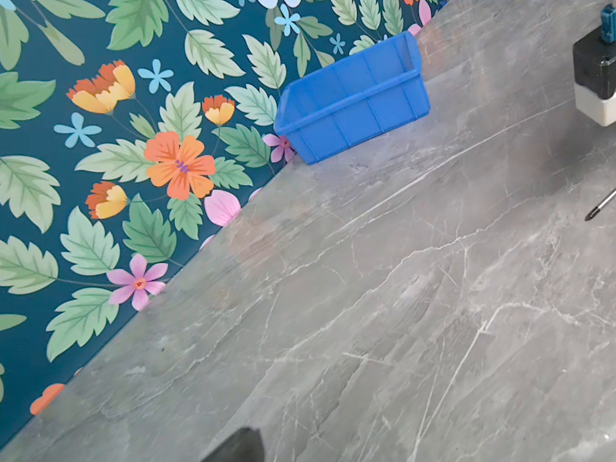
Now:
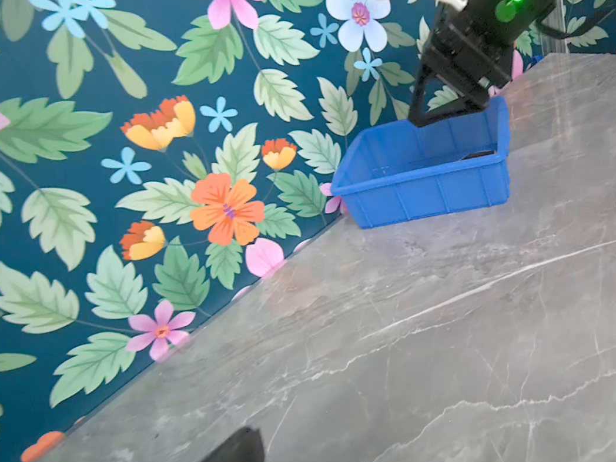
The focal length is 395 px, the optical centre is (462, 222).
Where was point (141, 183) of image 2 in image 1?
[95, 145]
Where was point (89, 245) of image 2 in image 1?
[56, 207]
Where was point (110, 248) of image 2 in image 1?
[76, 209]
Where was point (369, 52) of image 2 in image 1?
[286, 8]
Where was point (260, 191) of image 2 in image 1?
[208, 146]
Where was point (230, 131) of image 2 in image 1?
[169, 91]
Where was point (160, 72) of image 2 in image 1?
[93, 39]
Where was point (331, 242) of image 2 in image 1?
[283, 181]
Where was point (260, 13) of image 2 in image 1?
out of view
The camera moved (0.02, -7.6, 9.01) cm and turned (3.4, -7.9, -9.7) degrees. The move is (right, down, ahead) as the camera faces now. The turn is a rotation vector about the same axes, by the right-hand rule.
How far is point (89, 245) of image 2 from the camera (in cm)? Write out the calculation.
Same point in image 1: (56, 207)
Lens distortion: small
Corrected for the turn = (56, 207) rotated by (-3.4, 7.9, 9.7) degrees = (161, 175)
Shift in x = 161 - 89 = 72 px
Pixels from centre = 161 - 462 = -301 px
Depth = (focal length · move right - pixels from centre · move ahead) / shift = (395 · 0.02 - (-301) · 9.01) / 72 = (7.9 - (-2712.01)) / 72 = 2719.91 / 72 = 37.8 cm
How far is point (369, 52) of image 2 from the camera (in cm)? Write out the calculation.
Same point in image 1: (286, 8)
Lens distortion: small, but non-square pixels can throw off triangulation
Depth ≈ 52.6 cm
